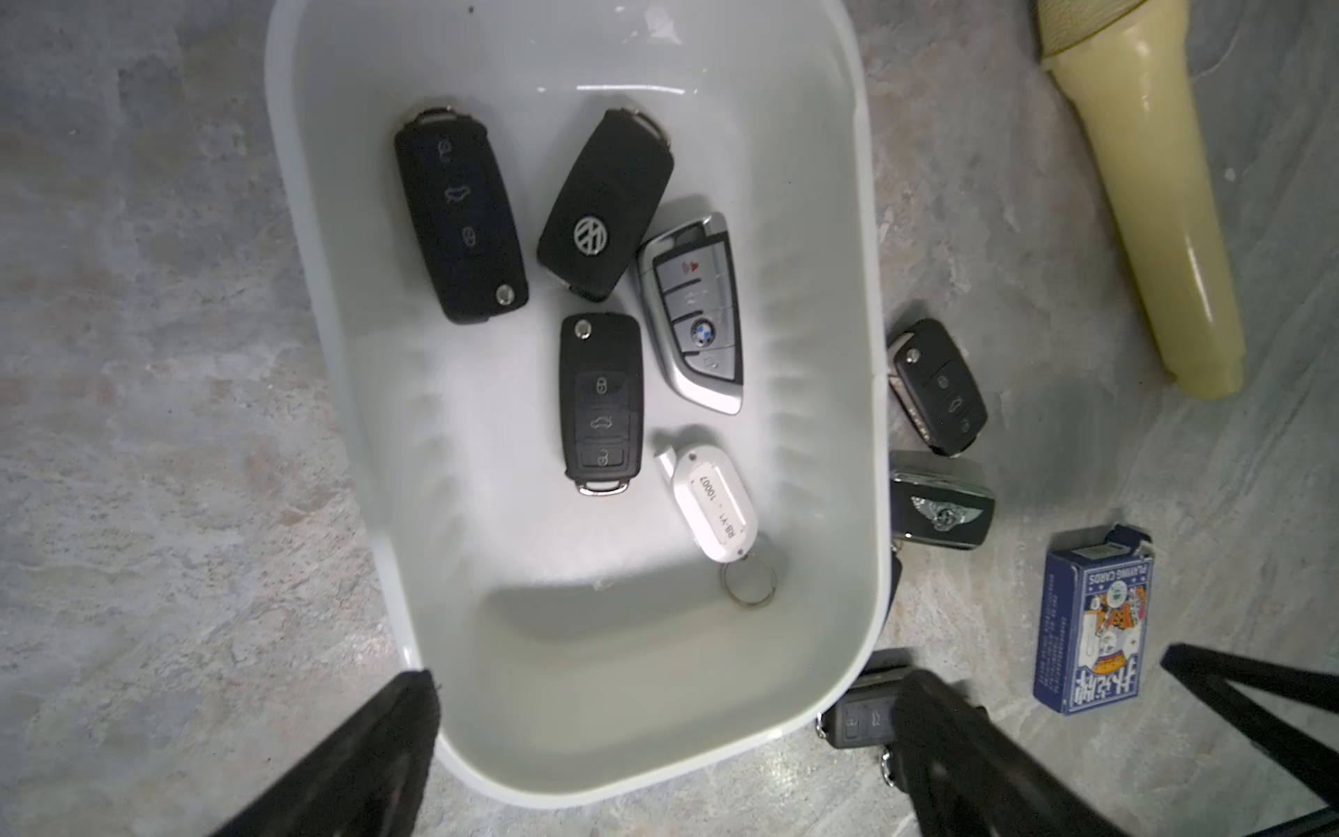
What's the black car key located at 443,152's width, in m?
Approx. 0.033 metres
